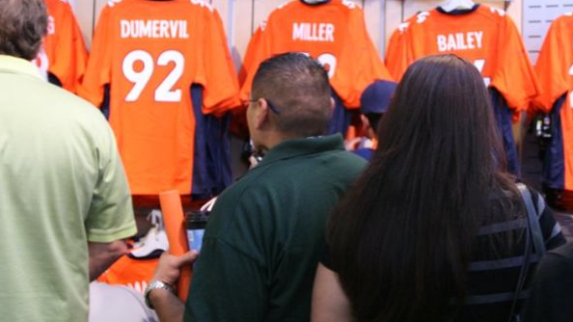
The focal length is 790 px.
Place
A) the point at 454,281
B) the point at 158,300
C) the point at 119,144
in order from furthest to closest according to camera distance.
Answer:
the point at 119,144
the point at 158,300
the point at 454,281

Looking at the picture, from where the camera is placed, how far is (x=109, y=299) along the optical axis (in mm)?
3327

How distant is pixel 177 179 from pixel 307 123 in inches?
97.9

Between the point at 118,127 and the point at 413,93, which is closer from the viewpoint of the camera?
the point at 413,93

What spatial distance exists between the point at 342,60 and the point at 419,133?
120 inches

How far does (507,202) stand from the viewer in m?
1.67

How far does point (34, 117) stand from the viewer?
7.05 ft

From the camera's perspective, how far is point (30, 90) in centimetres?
218

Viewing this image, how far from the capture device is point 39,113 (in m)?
2.16

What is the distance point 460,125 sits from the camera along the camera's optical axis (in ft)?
5.50

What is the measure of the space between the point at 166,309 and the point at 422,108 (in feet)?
2.91

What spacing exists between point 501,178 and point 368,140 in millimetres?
2511

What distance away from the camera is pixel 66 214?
86.3 inches

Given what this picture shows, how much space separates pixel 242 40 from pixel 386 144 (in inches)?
136

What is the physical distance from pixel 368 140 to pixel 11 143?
7.84 feet

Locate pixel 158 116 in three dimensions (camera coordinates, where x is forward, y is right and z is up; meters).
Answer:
(4.45, -0.69, 0.25)

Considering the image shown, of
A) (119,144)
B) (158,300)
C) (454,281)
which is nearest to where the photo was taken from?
(454,281)

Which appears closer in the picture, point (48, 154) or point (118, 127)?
point (48, 154)

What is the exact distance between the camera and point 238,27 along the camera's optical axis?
507cm

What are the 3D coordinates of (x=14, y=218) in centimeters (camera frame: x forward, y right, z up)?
(212, -68, -14)

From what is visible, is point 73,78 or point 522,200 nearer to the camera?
point 522,200

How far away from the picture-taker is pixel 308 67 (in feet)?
6.85

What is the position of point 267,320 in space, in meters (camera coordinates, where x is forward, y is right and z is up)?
(1.92, -0.04, -0.37)
